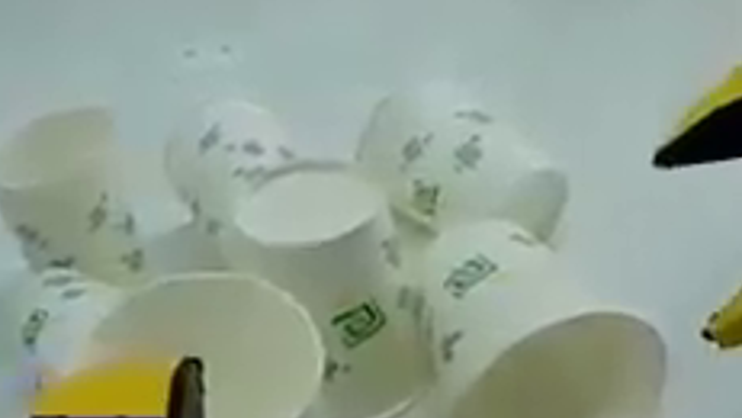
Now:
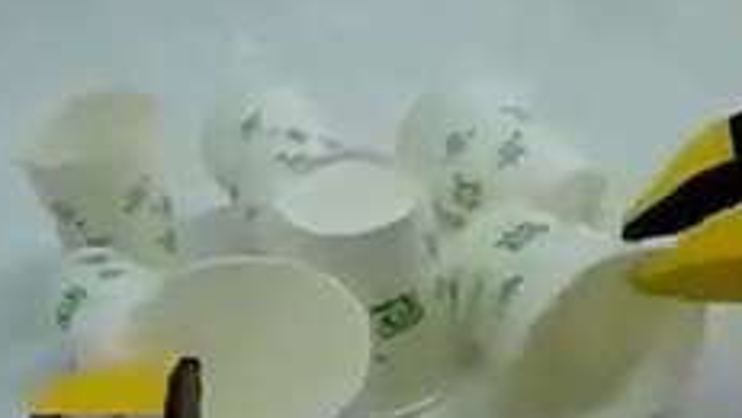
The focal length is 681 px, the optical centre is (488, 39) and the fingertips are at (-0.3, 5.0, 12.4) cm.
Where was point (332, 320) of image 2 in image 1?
[282, 333]
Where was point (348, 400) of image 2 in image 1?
[297, 415]
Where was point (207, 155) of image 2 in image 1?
[168, 172]
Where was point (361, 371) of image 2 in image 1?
[312, 385]
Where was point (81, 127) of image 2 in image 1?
[46, 147]
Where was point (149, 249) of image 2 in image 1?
[112, 267]
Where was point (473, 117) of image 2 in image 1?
[431, 122]
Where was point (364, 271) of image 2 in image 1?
[323, 281]
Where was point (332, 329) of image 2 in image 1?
[282, 342]
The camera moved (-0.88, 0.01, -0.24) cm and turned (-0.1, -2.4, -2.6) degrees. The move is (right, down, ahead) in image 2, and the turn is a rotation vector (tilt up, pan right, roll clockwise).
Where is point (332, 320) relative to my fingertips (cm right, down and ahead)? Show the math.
In image 1: (282, 333)
Lens distortion: too large to triangulate
Estimated depth ~ 16.8 cm
Right of the camera ~ -4.2 cm
Down from the camera ~ 7.5 cm
Offset = (right, down, depth) - fingertips = (-4.2, 7.5, 16.8) - (-0.3, 5.0, 12.4) = (-3.9, 2.5, 4.4) cm
Would closing now pinch that exact spot? no
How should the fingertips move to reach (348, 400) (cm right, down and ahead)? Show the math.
In image 1: (297, 415)
Lens distortion: too large to triangulate
Estimated depth ~ 14.3 cm
Right of the camera ~ -3.3 cm
Down from the camera ~ 8.6 cm
Offset = (right, down, depth) - fingertips = (-3.3, 8.6, 14.3) - (-0.3, 5.0, 12.4) = (-3.0, 3.6, 1.9) cm
Would closing now pinch that exact spot? no
